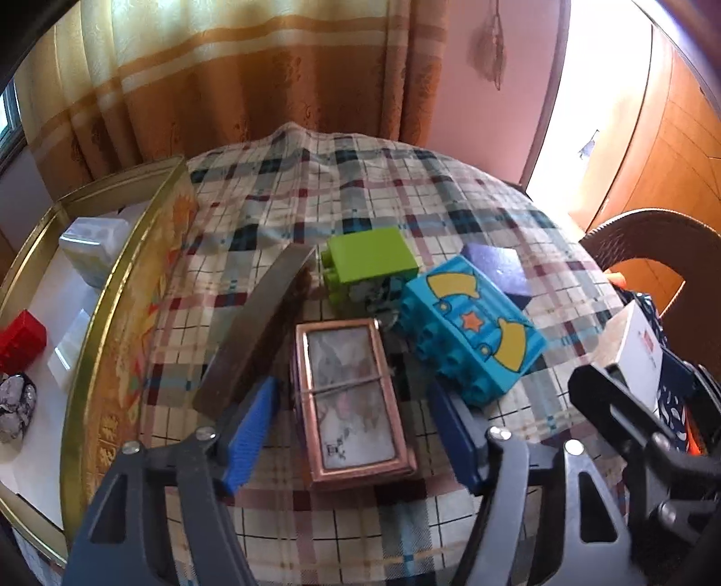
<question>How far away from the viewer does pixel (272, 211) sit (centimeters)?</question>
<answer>19.9 centimeters</answer>
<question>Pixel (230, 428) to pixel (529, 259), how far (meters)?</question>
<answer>0.202 meters</answer>
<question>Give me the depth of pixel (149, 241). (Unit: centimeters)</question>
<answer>13.3 centimeters</answer>
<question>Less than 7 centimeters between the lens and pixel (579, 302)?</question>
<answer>No</answer>
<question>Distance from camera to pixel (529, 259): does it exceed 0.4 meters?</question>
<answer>No</answer>
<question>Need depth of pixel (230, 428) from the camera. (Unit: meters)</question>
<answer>0.075 meters</answer>
